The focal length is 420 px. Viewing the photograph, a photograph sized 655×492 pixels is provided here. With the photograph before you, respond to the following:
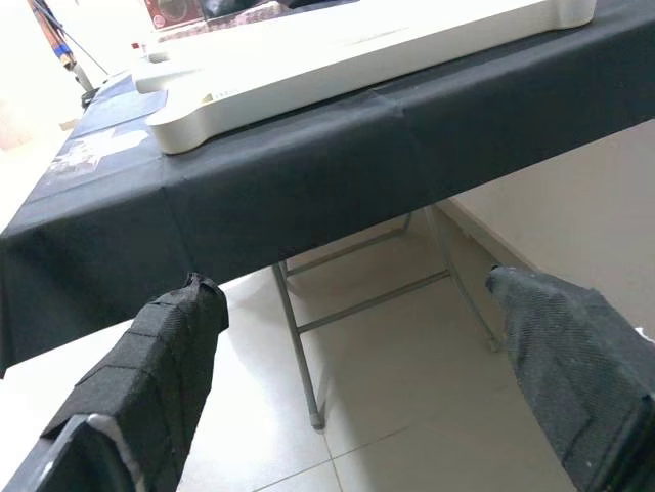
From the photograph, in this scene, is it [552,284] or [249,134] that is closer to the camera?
[552,284]

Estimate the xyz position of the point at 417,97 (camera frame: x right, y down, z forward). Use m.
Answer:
(0.082, -0.148, 0.424)

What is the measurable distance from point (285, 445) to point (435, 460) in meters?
0.31

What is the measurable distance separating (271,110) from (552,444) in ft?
1.45

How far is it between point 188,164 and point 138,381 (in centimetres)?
38.5

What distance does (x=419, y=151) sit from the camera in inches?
16.36

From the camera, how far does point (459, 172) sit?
16.88 inches

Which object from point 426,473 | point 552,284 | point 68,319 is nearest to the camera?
point 552,284

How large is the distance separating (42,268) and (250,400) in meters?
0.68

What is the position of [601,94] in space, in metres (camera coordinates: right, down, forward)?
(0.283, -0.160, 0.450)

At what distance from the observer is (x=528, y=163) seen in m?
0.45

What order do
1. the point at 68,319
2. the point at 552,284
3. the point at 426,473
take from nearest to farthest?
the point at 552,284, the point at 68,319, the point at 426,473

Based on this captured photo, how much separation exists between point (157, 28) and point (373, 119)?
1277 mm

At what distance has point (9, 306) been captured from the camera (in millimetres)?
380

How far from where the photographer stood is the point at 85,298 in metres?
0.39

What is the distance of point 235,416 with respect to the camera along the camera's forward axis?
94.3 cm

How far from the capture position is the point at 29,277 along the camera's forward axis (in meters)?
0.38

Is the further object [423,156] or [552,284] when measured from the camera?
[423,156]

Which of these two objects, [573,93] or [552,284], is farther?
[573,93]

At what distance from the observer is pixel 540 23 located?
1.598 feet

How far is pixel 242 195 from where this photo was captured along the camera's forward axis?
1.299 feet

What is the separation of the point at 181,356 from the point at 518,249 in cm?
104.0

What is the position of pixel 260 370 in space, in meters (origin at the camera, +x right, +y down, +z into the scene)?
(-0.185, 0.308, 1.023)
